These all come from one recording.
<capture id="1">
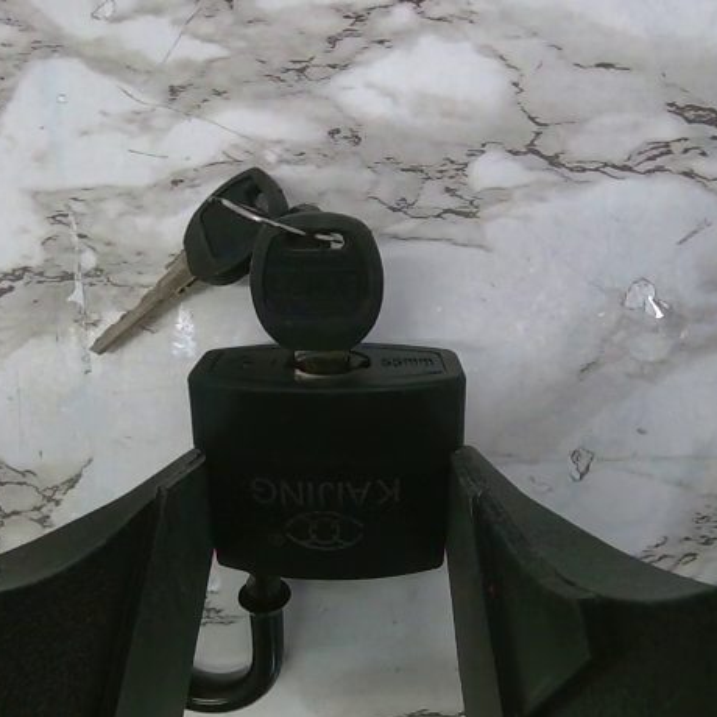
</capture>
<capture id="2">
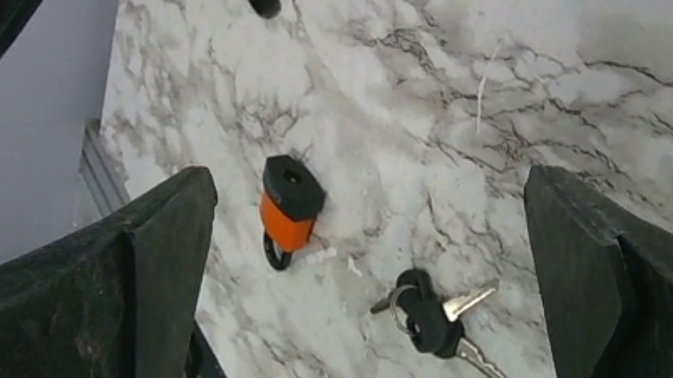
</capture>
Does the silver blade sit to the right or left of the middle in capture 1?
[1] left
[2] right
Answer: [1] left
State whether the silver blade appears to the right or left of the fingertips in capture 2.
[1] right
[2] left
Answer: [1] right
